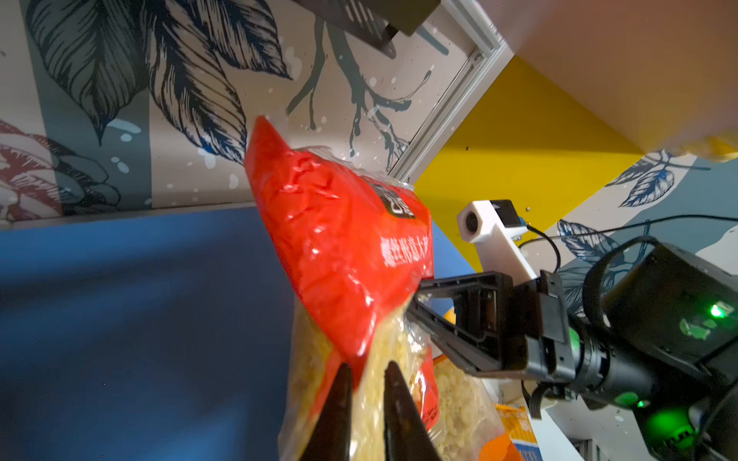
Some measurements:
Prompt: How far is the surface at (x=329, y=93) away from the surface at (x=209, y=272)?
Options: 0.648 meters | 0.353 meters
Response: 0.353 meters

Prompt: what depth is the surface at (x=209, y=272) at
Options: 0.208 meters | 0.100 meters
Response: 0.208 meters

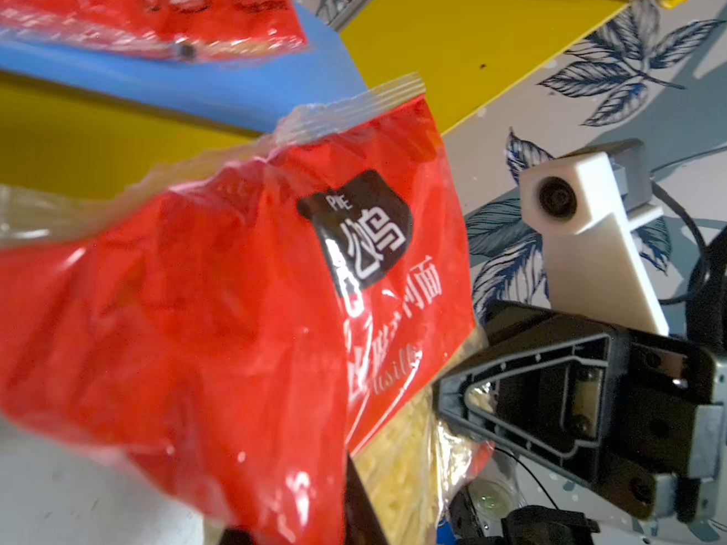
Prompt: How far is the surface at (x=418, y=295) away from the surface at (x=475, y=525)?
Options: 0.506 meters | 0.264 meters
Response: 0.506 meters

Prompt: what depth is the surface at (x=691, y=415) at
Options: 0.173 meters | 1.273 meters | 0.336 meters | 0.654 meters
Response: 0.173 meters

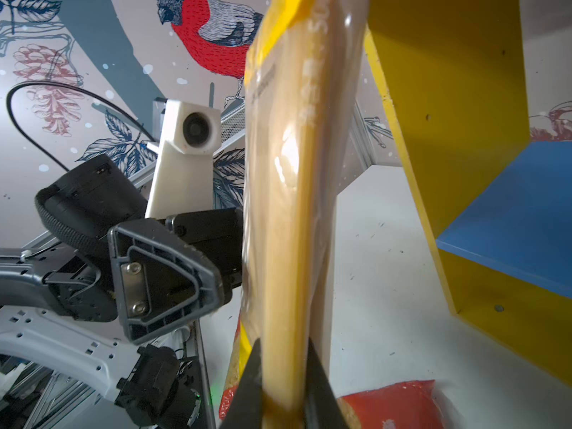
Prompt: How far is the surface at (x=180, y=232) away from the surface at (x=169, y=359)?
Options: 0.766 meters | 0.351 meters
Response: 0.351 meters

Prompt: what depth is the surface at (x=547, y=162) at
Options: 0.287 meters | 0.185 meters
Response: 0.287 meters

